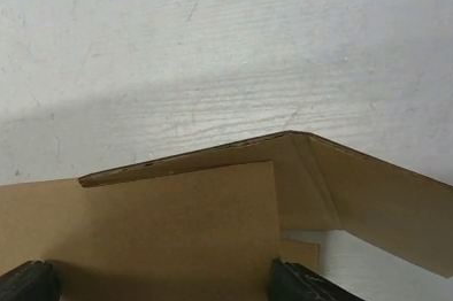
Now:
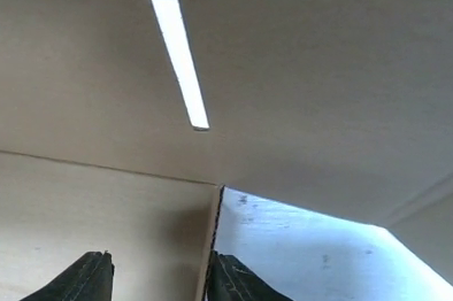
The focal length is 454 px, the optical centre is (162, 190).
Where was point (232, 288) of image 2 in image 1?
on the gripper
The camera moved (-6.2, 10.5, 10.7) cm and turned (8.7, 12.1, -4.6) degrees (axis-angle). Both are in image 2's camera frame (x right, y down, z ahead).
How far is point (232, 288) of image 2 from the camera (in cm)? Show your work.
Same point in image 1: it moves with the camera, so can't triangulate
Depth ≈ 11.4 cm
